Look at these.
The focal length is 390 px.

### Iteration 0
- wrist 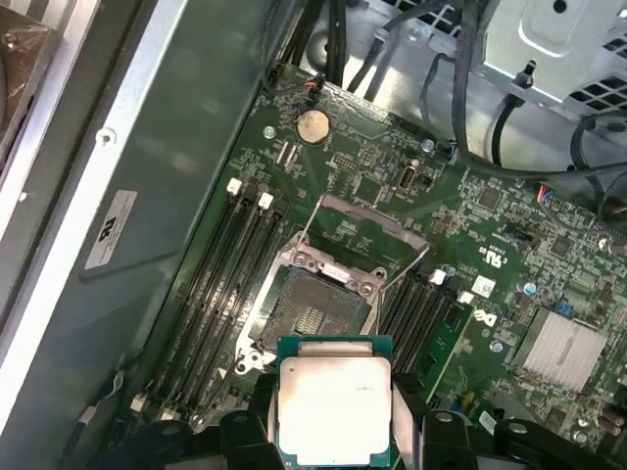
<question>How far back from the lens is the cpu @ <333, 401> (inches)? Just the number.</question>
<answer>5.8</answer>
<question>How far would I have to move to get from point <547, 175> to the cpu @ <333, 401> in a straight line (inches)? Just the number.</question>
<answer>7.7</answer>

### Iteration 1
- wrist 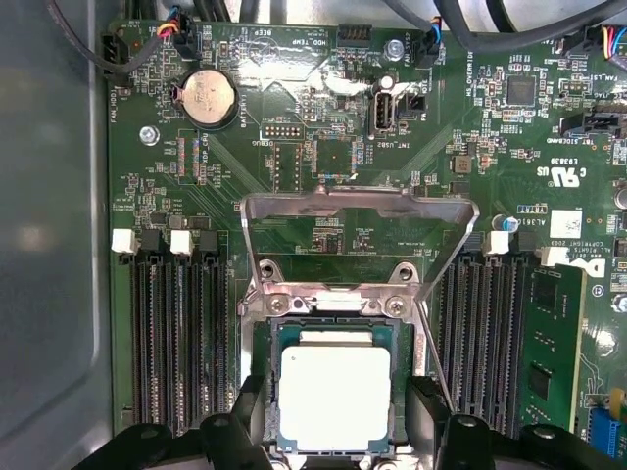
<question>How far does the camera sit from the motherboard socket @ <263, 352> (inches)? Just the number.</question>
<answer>6.2</answer>
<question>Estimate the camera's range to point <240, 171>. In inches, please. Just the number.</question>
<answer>6.1</answer>
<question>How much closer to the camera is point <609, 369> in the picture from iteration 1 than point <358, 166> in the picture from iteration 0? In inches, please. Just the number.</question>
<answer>3.3</answer>
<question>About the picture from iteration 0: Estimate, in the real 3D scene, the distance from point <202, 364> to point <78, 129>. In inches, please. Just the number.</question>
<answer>7.6</answer>

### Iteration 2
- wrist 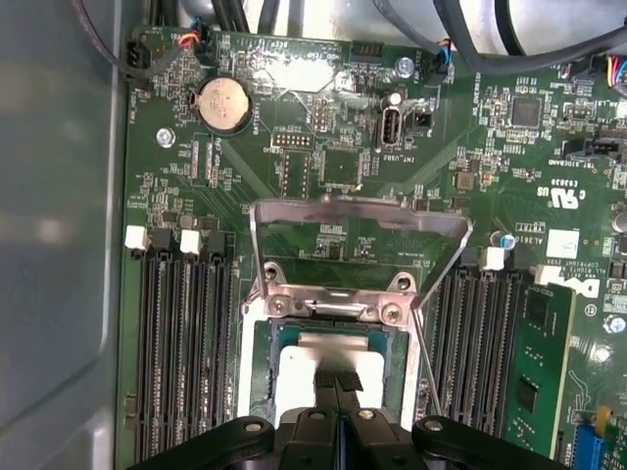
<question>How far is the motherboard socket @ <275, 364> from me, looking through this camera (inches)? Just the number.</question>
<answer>6.4</answer>

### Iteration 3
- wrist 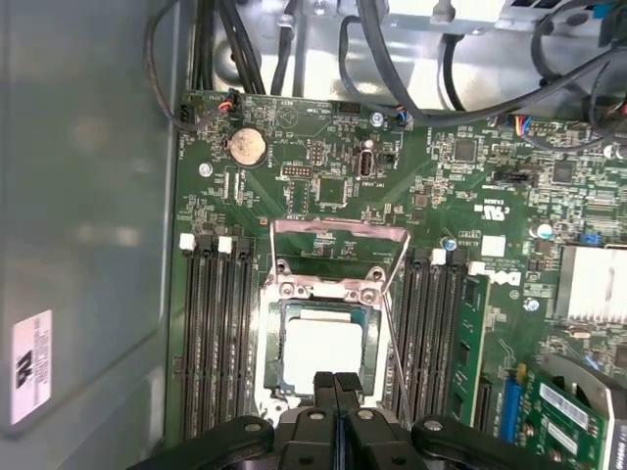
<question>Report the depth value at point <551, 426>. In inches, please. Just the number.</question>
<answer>7.7</answer>
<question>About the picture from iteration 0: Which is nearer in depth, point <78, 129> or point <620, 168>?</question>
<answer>point <78, 129></answer>
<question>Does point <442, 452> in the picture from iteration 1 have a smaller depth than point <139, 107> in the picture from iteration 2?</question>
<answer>yes</answer>
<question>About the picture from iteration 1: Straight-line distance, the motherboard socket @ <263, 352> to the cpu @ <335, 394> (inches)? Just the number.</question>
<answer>1.3</answer>
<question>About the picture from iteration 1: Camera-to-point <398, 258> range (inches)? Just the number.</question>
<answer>6.3</answer>
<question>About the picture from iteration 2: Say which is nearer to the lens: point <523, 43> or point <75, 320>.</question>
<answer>point <75, 320></answer>
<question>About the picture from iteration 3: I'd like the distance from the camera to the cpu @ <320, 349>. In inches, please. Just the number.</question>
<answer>8.8</answer>
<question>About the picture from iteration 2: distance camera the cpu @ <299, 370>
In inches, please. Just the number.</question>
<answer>6.3</answer>
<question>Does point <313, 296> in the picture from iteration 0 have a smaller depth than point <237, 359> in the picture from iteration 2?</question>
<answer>no</answer>
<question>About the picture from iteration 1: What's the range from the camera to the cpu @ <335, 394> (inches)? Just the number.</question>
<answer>6.1</answer>
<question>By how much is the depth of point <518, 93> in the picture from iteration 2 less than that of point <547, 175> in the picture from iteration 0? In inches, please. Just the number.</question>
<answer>3.1</answer>
